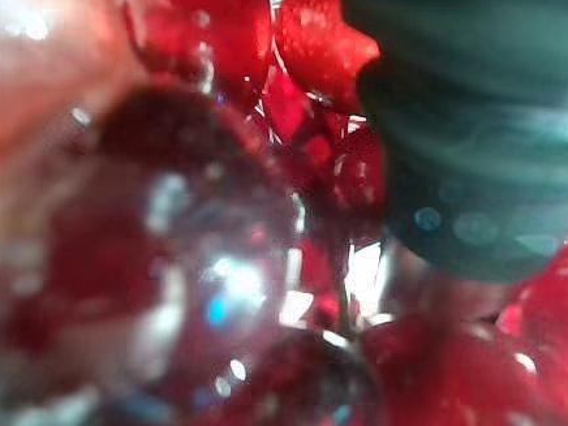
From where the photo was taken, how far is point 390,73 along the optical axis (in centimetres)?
6.6

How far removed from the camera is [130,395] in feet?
0.22

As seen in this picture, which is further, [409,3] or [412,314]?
[412,314]

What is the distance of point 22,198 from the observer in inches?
2.71

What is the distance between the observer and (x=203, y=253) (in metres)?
0.07

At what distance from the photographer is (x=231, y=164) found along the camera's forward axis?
7.4 centimetres

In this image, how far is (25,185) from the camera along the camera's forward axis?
6.9cm

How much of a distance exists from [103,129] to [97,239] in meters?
0.02

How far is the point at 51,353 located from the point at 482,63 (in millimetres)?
78

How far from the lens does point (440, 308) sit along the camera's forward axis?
77mm

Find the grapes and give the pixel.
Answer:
(202, 7)

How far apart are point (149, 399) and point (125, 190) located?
0.03 metres

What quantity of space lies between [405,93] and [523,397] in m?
0.05

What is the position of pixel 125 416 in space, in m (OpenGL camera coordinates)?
(-0.025, -0.032, -0.068)

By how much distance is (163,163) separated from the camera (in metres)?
0.07

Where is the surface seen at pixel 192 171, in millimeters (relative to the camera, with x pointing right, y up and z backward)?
(-16, 7, -71)
